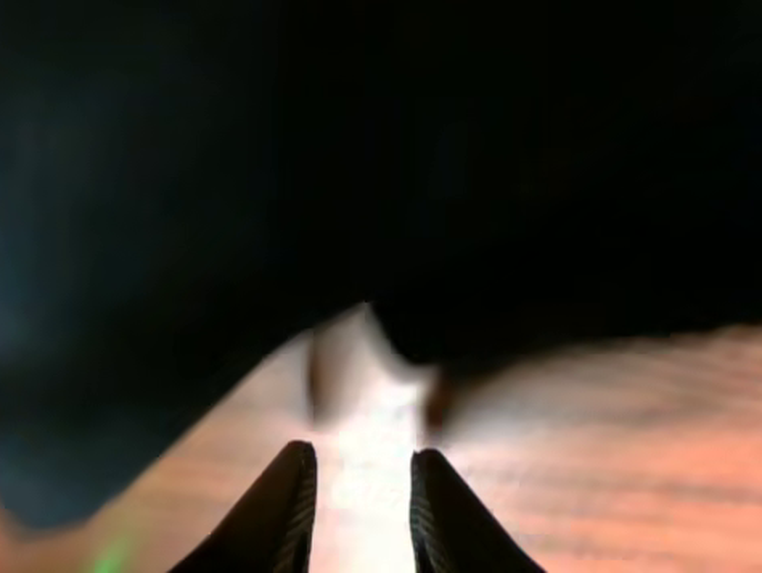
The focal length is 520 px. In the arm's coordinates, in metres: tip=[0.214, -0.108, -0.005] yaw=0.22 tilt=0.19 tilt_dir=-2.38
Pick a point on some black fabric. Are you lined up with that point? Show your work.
Black fabric: at (166, 171)
Where the gripper would land: (369, 441)
Gap right in the picture ≈ -0.035 m
Gap up in the picture ≈ 0.050 m
Picture right, in the arm's axes = (cos(yaw), sin(yaw)) = (cos(0.22), sin(0.22)) = (0.976, 0.218)
Picture up, in the arm's axes = (-sin(yaw), cos(yaw)) = (-0.218, 0.976)
Move = gap right · picture right + gap up · picture up = -0.035 · (0.976, 0.218) + 0.050 · (-0.218, 0.976) = (-0.045, 0.041) m
Goal = tip + move = (0.214, -0.108) + (-0.045, 0.041) = (0.169, -0.067) m
Length of the move = √((-0.045)² + 0.041²) = 0.061 m
Lined up (within 0.02 m)? 0.061 ≥ 0.02, so no
